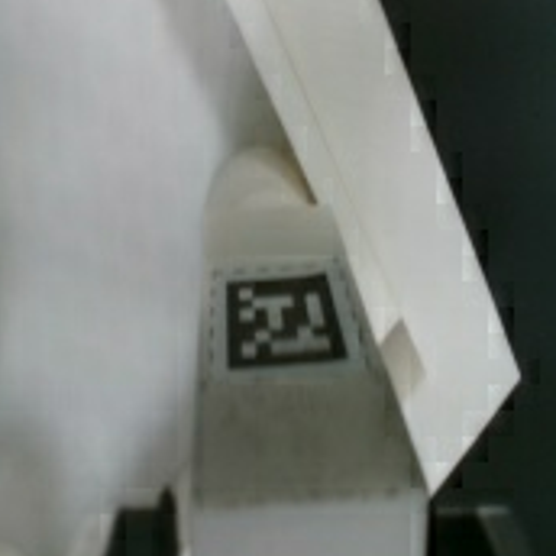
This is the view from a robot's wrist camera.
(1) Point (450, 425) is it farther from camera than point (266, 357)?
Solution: Yes.
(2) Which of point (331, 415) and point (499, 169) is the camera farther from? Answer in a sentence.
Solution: Point (499, 169) is more distant.
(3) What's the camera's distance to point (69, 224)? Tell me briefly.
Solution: Estimated at 14.7 cm.
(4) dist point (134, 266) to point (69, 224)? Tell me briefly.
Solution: Best guess: 1.9 cm.
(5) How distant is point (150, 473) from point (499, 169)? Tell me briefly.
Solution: Looks like 12.4 cm.
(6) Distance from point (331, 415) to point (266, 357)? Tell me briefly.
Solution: Roughly 1.4 cm.
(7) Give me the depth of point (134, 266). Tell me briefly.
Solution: 15.2 cm from the camera.
